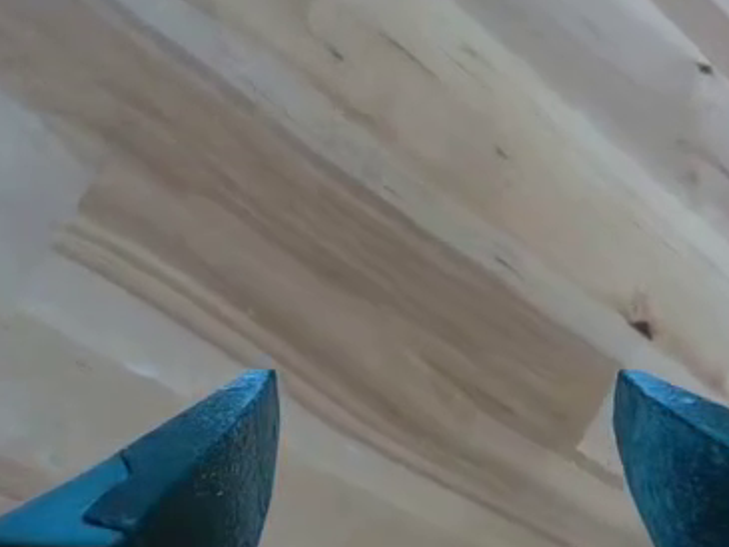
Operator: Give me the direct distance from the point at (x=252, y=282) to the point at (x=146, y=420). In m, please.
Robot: 0.047 meters
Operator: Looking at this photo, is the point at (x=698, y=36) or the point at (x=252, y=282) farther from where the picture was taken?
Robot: the point at (x=698, y=36)
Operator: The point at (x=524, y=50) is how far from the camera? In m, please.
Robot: 0.198 meters
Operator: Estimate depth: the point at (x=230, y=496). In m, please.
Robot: 0.083 meters
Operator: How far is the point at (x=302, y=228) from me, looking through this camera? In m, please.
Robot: 0.185 meters
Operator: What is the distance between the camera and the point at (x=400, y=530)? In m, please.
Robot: 0.203 meters
